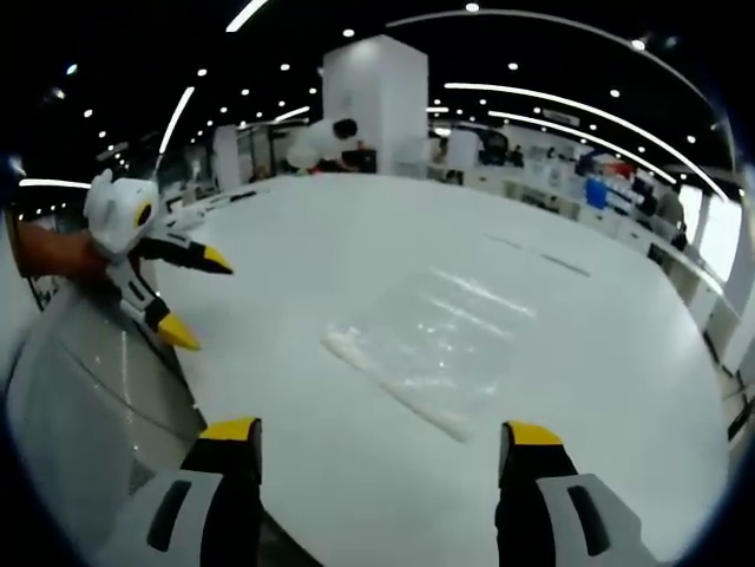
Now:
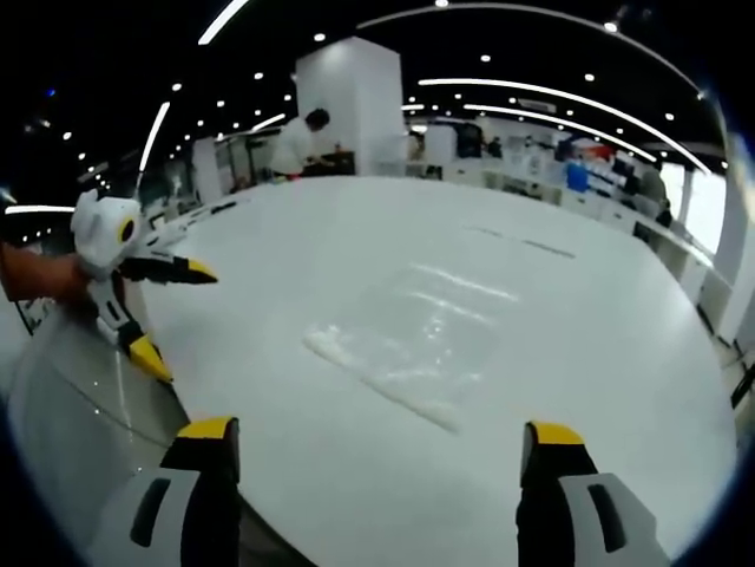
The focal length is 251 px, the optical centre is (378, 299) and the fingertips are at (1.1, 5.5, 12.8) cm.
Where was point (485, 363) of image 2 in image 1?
[498, 375]
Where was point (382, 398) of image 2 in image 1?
[398, 404]
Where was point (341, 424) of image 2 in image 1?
[356, 428]
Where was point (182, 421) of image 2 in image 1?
[188, 403]
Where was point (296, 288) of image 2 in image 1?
[316, 286]
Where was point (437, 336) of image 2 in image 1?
[452, 344]
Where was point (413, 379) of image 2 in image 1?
[429, 388]
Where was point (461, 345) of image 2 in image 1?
[476, 356]
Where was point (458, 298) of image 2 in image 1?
[474, 307]
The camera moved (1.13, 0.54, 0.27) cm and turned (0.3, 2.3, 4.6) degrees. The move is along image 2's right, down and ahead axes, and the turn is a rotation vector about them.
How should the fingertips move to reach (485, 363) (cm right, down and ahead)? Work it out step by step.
In image 1: (498, 375)
Lens distortion: too large to triangulate
Estimated depth ~ 21.2 cm
Right of the camera ~ 9.9 cm
Down from the camera ~ 5.9 cm
Offset = (right, down, depth) - fingertips = (9.9, 5.9, 21.2) - (1.1, 5.5, 12.8) = (8.8, 0.4, 8.4) cm
Between the fingers? no
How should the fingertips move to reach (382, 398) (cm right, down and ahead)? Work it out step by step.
In image 1: (398, 404)
Lens distortion: too large to triangulate
Estimated depth ~ 19.1 cm
Right of the camera ~ 0.4 cm
Down from the camera ~ 8.0 cm
Offset = (right, down, depth) - fingertips = (0.4, 8.0, 19.1) - (1.1, 5.5, 12.8) = (-0.7, 2.5, 6.3) cm
Between the fingers? no
